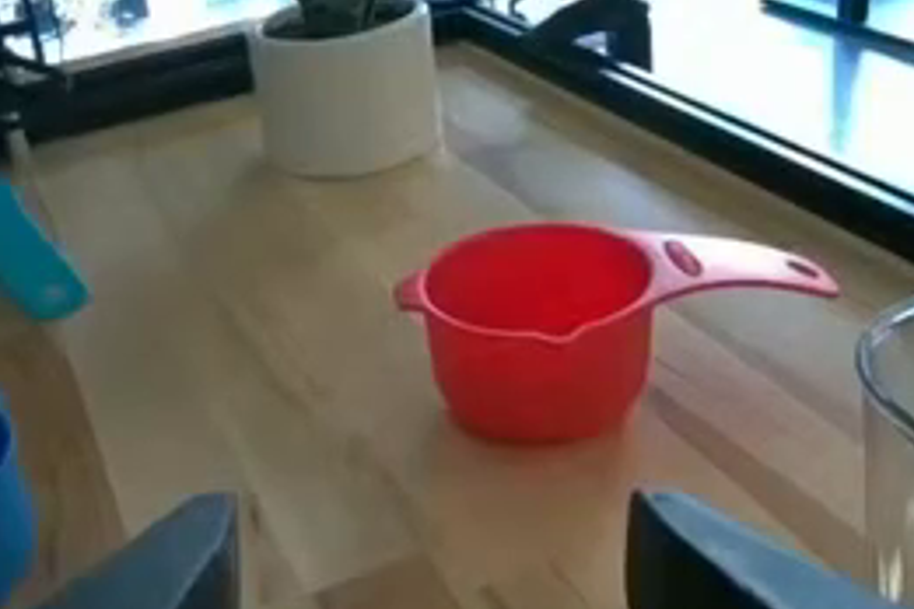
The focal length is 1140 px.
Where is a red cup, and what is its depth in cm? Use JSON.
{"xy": [541, 292], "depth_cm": 40.2}
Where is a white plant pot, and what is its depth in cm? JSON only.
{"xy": [344, 89], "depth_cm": 58.2}
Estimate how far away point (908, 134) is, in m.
2.71
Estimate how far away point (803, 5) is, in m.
3.48
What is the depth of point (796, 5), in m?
3.49
